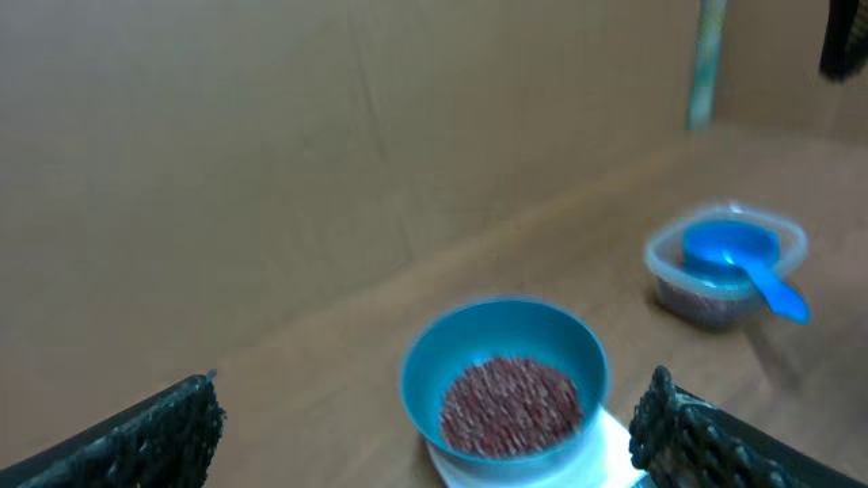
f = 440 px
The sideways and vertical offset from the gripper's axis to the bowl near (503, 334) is 6.8 cm to the right and 19.9 cm down.
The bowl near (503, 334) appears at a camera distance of 43.7 cm.
